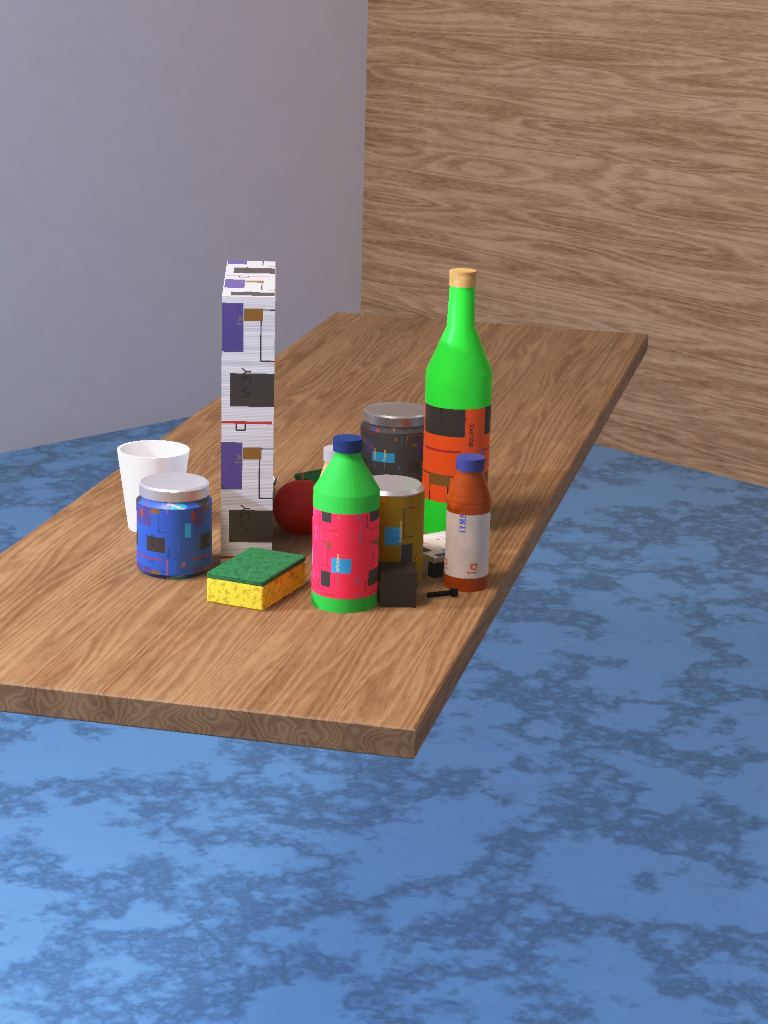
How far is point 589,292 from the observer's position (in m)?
6.268

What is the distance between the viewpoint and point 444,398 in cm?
239.8

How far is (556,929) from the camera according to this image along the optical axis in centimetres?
336.1

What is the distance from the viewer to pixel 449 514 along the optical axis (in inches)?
88.06

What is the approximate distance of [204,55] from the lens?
628.0cm

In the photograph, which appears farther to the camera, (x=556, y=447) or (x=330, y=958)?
(x=330, y=958)

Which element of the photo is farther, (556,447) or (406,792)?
(406,792)

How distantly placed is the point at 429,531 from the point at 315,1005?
38.30 inches

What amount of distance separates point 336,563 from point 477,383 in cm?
34.3

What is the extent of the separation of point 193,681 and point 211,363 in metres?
4.642

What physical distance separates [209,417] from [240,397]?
0.701 metres

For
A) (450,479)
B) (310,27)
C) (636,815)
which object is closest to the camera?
(450,479)

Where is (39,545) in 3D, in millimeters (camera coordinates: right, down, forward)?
(-382, 37, 2366)

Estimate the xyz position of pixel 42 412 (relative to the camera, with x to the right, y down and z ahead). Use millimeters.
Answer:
(-982, -286, 6143)

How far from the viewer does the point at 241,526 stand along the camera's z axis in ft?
7.558

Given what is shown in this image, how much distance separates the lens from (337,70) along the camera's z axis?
666.8 cm

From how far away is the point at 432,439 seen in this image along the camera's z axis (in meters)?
2.420

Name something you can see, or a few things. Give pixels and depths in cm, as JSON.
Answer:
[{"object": "sponge", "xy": [255, 578], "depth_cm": 216.9}, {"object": "cube", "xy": [397, 584], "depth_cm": 218.7}]
